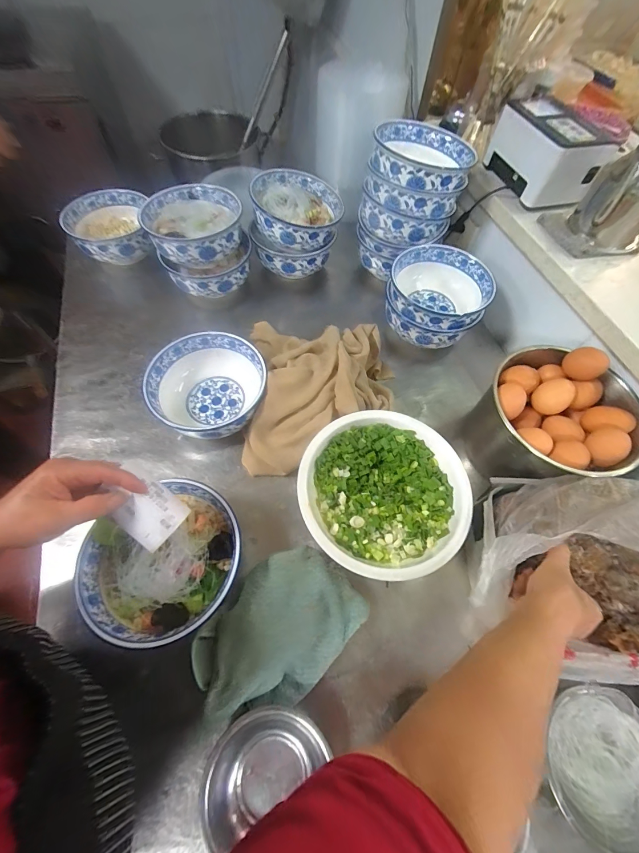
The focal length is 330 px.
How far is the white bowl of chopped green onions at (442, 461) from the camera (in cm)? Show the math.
Opposite edges: (296, 496), (472, 496)
True size ≈ 24.1 cm
Apparent size = 472 - 296 = 176 px
Depth = focal length · true size / apparent size = 330 · 24.1 / 176 = 45.2 cm
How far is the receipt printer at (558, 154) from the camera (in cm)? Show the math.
Opposite edges: (500, 113), (589, 187)
True size ≈ 18.7 cm
Apparent size = √((589 - 500)² + (187 - 113)²) = 116 px
Depth = focal length · true size / apparent size = 330 · 18.7 / 116 = 53.2 cm
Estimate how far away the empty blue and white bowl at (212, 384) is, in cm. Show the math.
Opposite edges: (142, 384), (266, 384)
True size ≈ 19.1 cm
Apparent size = 266 - 142 = 124 px
Depth = focal length · true size / apparent size = 330 · 19.1 / 124 = 50.8 cm
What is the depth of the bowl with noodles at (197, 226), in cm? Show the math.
Opposite edges: (141, 226), (241, 226)
True size ≈ 18.2 cm
Apparent size = 241 - 141 = 100 px
Depth = focal length · true size / apparent size = 330 · 18.2 / 100 = 60.1 cm
